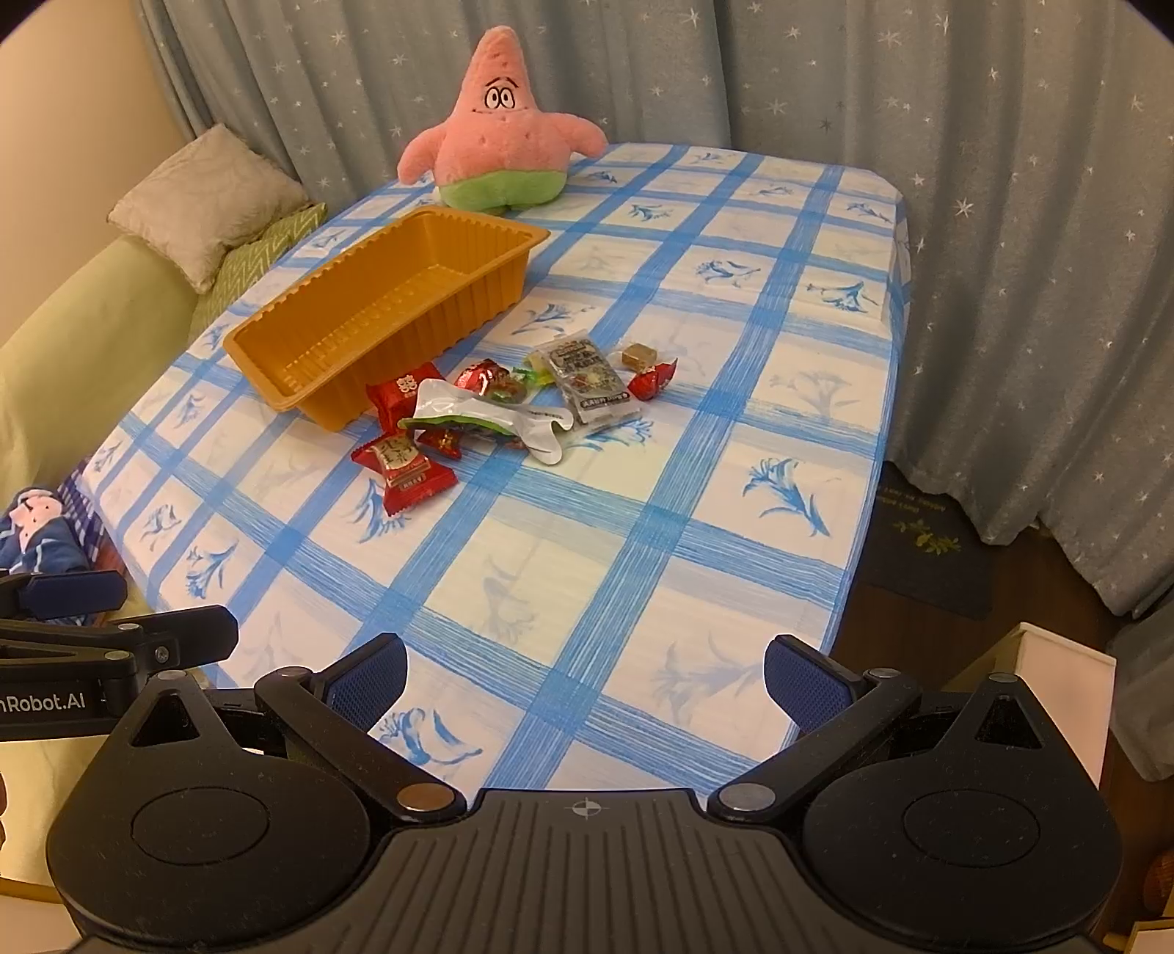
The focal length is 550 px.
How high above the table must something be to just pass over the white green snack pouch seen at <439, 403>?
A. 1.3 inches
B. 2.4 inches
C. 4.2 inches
A. 1.3 inches
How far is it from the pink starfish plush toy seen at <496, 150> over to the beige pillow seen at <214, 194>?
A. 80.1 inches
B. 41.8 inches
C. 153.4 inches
B. 41.8 inches
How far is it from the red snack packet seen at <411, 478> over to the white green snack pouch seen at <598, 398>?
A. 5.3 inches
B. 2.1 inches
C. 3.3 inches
A. 5.3 inches
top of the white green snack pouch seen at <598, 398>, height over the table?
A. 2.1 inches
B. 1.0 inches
B. 1.0 inches
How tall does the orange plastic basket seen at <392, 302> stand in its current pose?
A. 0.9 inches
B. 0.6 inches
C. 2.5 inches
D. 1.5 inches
C. 2.5 inches
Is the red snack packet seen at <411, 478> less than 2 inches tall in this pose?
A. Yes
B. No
A. Yes
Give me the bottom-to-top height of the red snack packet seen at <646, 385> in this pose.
0.9 inches
